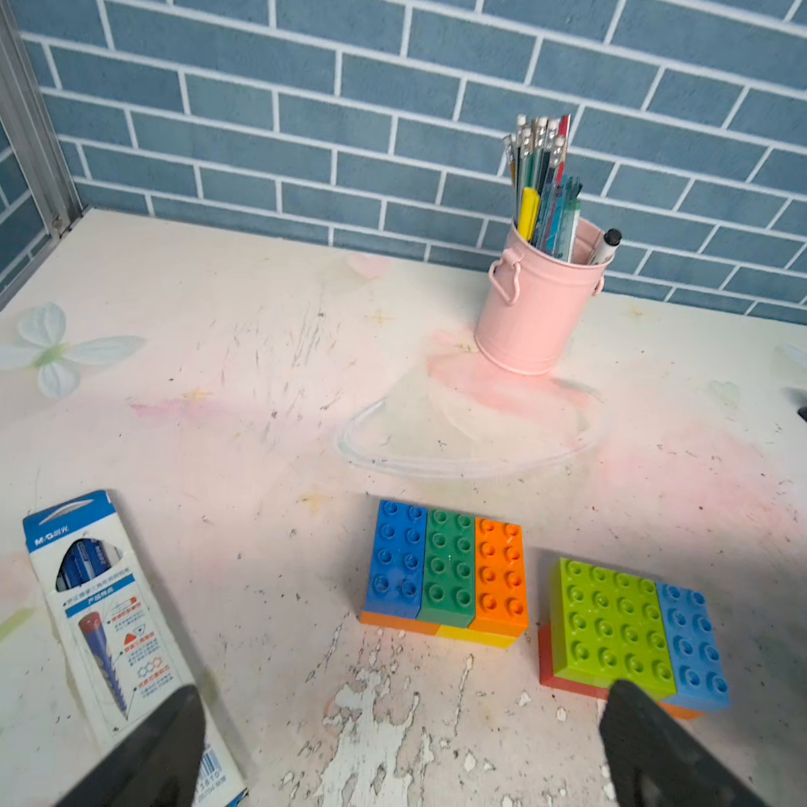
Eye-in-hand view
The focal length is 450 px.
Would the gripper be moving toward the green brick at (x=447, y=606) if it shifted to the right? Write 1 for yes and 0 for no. 1
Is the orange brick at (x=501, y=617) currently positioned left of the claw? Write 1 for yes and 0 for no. 0
